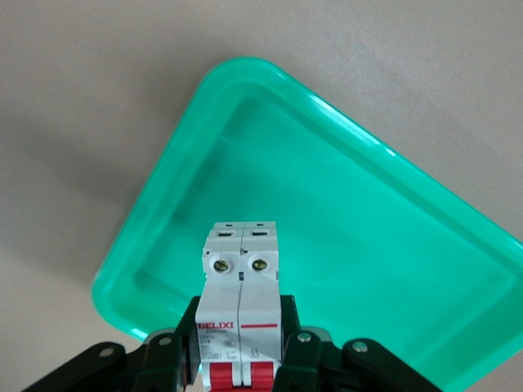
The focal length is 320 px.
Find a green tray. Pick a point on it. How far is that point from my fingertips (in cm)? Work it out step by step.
Where the fingertips would meet: at (242, 312), depth ≈ 16.4 cm
Green tray: at (389, 260), depth ≈ 26.9 cm
Forward = object depth - fingertip depth = 26.9 - 16.4 = 10.5 cm
Right of the fingertips ≈ 11.8 cm
Down from the fingertips ≈ -0.5 cm
Total distance = √(forward² + right² + down²) = √(10.5² + 11.8² + (-0.5)²) = 15.8 cm
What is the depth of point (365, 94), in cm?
22.3
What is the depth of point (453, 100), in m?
0.221
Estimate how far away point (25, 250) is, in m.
0.293
